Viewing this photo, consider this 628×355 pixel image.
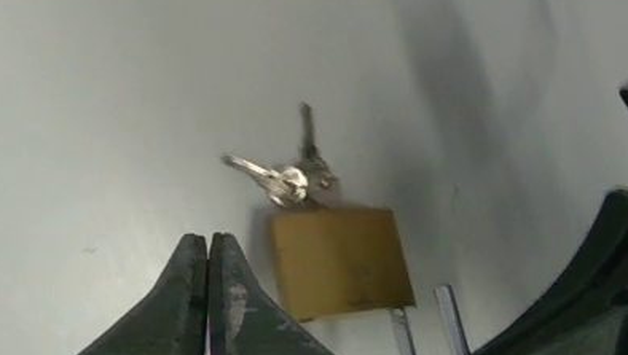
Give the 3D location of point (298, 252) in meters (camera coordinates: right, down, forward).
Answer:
(-0.008, 0.035, 0.327)

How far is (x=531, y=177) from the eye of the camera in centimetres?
42.8

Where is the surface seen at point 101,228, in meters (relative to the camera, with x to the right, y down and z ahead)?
(-0.096, 0.023, 0.299)

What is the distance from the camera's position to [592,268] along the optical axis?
11.82 inches

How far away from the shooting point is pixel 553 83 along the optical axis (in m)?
0.44

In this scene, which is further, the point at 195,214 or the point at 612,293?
the point at 195,214

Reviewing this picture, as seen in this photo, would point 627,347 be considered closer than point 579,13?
Yes

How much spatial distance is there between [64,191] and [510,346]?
19.7cm

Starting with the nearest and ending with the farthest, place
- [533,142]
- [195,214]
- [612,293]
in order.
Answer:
[612,293] → [195,214] → [533,142]

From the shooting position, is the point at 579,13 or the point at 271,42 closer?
the point at 271,42

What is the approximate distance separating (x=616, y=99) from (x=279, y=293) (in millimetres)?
269

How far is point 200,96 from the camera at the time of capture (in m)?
0.32

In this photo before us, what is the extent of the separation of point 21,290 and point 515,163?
0.932ft

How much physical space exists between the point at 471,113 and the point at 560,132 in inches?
2.75

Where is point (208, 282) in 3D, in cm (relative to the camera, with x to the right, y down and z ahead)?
(-1.8, 1.7, 11.4)

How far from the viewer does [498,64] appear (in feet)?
1.36

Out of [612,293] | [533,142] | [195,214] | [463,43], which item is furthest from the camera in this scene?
[533,142]

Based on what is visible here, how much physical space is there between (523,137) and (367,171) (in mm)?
111

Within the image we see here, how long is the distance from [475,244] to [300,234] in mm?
125

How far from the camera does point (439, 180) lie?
0.39m

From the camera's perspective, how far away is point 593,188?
455 mm

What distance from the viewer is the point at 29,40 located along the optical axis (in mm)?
283

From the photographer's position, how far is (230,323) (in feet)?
0.31
